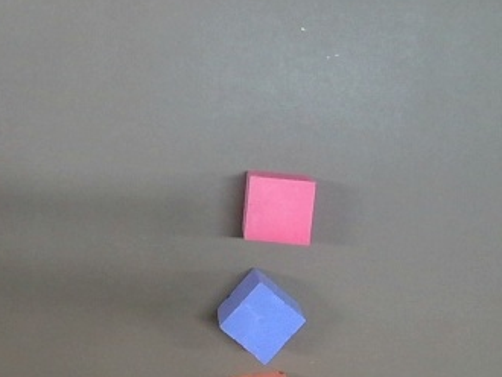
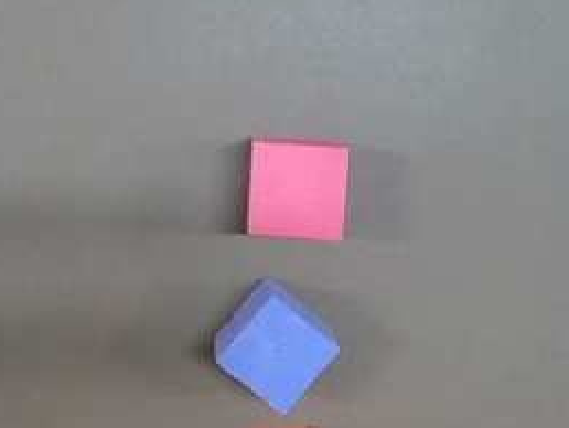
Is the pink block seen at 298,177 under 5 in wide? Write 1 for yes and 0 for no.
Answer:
1
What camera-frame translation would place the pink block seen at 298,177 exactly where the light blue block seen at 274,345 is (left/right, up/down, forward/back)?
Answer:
Left: 0.5 in, down: 4.2 in, forward: 0.7 in.
